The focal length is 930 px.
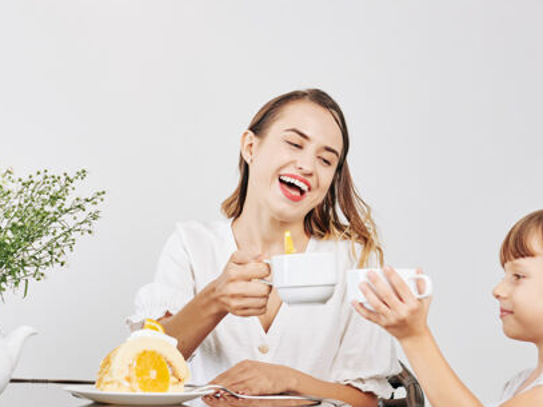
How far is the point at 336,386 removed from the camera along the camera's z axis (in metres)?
1.68

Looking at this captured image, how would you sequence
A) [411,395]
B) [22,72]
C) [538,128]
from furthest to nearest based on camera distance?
[538,128]
[22,72]
[411,395]

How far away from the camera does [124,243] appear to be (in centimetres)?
295

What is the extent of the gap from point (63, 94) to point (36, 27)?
0.74 ft

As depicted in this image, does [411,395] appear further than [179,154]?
No

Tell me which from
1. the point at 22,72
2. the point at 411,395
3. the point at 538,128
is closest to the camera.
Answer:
the point at 411,395

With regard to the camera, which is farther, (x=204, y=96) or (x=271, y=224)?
(x=204, y=96)

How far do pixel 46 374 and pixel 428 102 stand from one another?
1.68 m

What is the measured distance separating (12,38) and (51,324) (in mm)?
905

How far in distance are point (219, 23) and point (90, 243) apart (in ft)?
2.87

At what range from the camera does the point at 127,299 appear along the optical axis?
9.62ft

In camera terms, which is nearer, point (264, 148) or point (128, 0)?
point (264, 148)

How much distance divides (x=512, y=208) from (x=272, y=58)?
1105 mm

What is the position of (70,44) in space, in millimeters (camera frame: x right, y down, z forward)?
(-645, -508, 2963)

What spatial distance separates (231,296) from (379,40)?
2.08 m

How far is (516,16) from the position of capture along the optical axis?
363 centimetres

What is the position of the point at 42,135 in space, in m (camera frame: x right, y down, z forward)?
(-0.72, -0.21, 2.91)

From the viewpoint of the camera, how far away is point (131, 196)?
297cm

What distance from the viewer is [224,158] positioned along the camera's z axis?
122 inches

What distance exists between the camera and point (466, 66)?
353 cm

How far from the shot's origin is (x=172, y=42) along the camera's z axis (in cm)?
309

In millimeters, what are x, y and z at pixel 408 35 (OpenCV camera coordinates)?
(508, -622, 3445)

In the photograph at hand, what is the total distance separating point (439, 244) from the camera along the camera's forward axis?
3.40 metres
